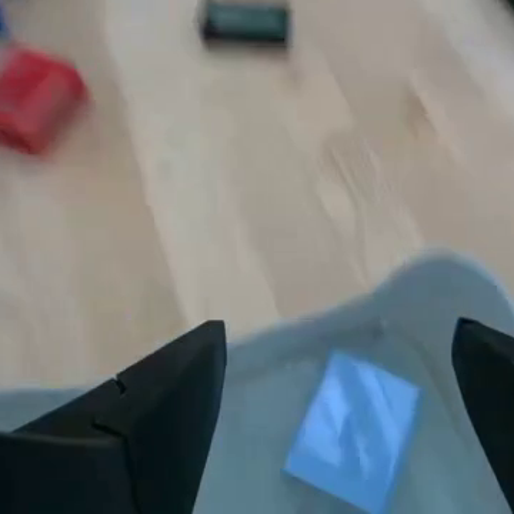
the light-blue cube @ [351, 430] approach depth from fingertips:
2.2 inches
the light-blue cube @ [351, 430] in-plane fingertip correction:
right: 0.5 inches, down: 2.9 inches
